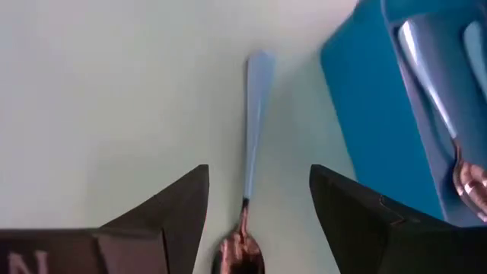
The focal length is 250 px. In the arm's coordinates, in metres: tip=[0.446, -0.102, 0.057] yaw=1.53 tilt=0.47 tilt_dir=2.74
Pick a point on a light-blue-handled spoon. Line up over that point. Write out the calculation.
Light-blue-handled spoon: pixel (255, 121)
Spot straight below the gripper: (243, 169)
Offset right in the image ≈ 0.008 m
Offset up in the image ≈ 0.031 m
Image right, in the arm's axes = (cos(yaw), sin(yaw)) = (cos(1.53), sin(1.53)) = (0.041, 0.999)
Image up, in the arm's axes = (-sin(yaw), cos(yaw)) = (-0.999, 0.041)
Move = offset right × image right + offset up × image up = 0.008 × (0.041, 0.999) + 0.031 × (-0.999, 0.041) = (-0.031, 0.009) m
Goal = tip + move = (0.446, -0.102) + (-0.031, 0.009) = (0.415, -0.093) m
Length of the move = √((-0.031)² + 0.009²) = 0.032 m
Lined up before moving (within 0.02 m)? 0.032 ≥ 0.02, so no
